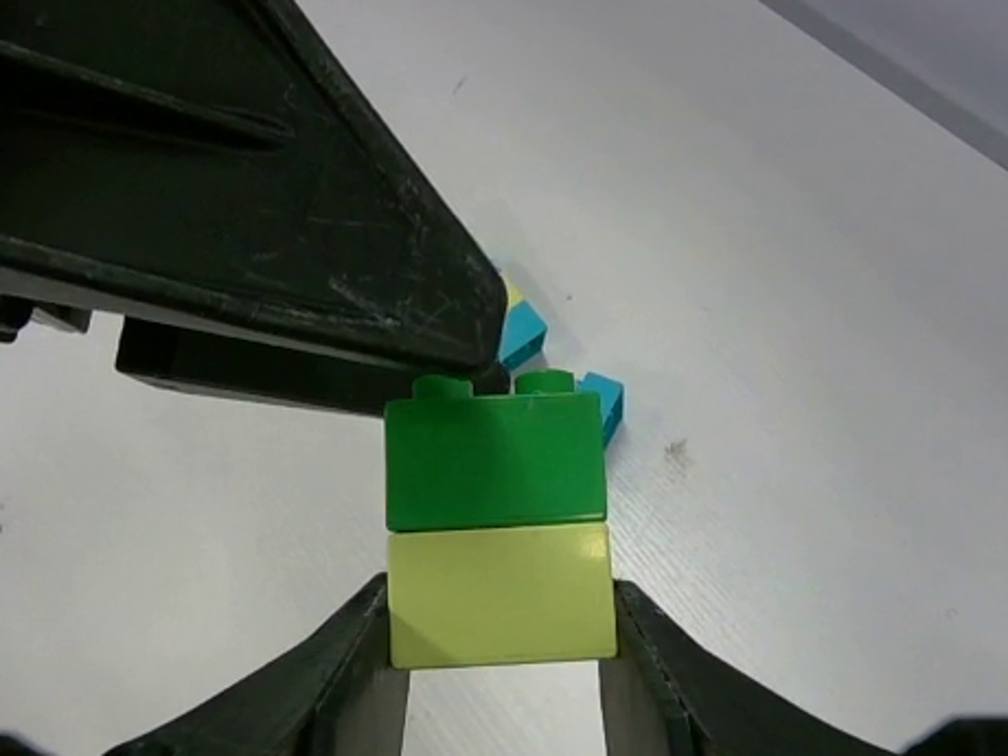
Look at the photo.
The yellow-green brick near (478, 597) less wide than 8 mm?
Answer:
no
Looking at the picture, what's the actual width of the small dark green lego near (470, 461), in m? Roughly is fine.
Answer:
0.02 m wide.
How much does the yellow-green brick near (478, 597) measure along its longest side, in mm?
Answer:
It's 32 mm long.
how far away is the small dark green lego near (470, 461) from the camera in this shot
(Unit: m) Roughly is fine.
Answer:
It's 0.12 m away.
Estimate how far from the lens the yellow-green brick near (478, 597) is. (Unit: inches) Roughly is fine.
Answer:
Somewhere near 5 in.
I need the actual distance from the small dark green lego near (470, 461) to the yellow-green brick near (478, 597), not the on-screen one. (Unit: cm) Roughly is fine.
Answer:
Looks like 2 cm.
